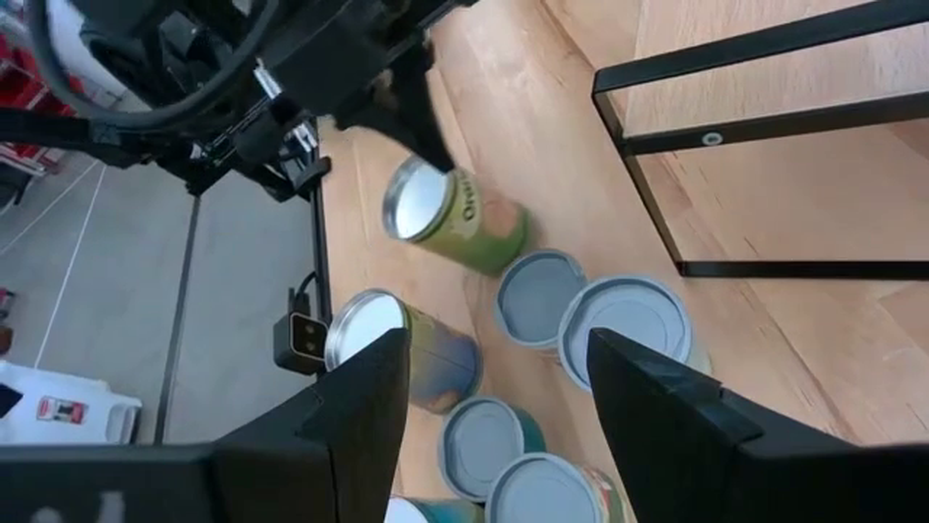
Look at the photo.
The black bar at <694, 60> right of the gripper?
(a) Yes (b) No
(a) Yes
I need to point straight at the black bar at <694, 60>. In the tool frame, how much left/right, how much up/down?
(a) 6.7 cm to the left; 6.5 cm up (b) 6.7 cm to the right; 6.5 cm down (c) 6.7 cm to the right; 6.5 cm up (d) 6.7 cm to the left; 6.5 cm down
(c) 6.7 cm to the right; 6.5 cm up
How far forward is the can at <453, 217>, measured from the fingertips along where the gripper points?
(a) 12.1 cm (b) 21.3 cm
(b) 21.3 cm
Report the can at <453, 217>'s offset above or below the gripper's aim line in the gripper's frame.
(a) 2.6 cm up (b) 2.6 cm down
(b) 2.6 cm down
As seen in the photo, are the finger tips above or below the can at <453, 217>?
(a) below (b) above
(a) below
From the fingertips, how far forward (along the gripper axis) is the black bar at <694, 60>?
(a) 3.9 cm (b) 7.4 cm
(b) 7.4 cm
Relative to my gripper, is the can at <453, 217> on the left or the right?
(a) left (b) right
(a) left
